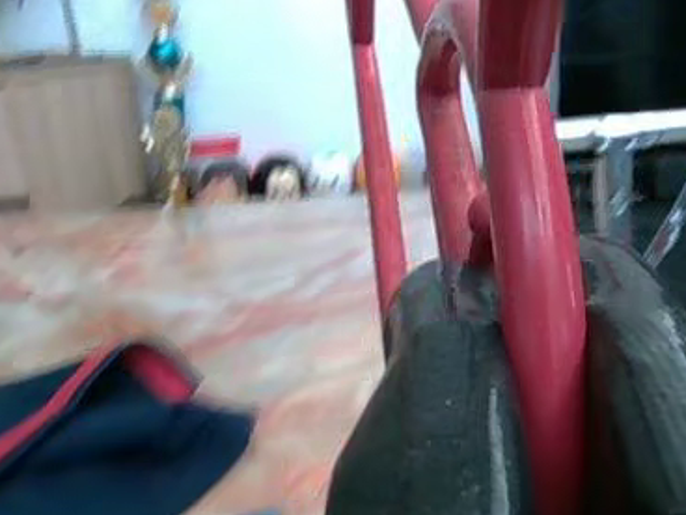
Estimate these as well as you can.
1. Is the spot at (68, 122) at less than 70 cm from the camera? True or false?
false
2. The spot at (68, 122) is how far from the spot at (224, 426)?
The distance is about 95.0 cm.
3. Could you estimate how far the spot at (217, 305) is from the camera?
The depth is 53.6 cm.
4. is the spot at (554, 13) nearer to camera compared to the spot at (252, 366)
True or false?
true
5. Estimate the distance between the camera and the spot at (90, 413).
32.2 cm or so.
6. Tell me if the spot at (224, 426) is beyond 60 cm from the camera. True or false?
false
7. Please verify whether the lens is less than 3 cm from the spot at (666, 329). True or false?
false
